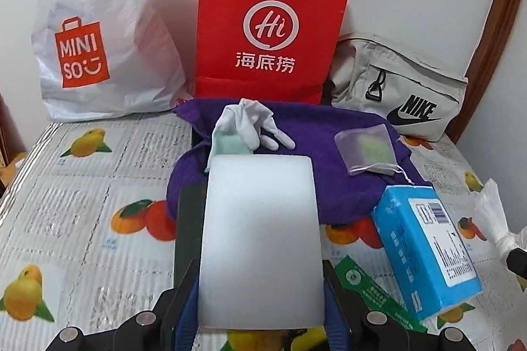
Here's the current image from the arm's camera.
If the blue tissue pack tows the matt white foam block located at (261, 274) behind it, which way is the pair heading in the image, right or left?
Right.

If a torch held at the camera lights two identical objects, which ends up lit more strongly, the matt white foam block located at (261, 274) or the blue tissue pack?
The matt white foam block.

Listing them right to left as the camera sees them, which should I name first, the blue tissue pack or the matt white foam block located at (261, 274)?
The blue tissue pack.

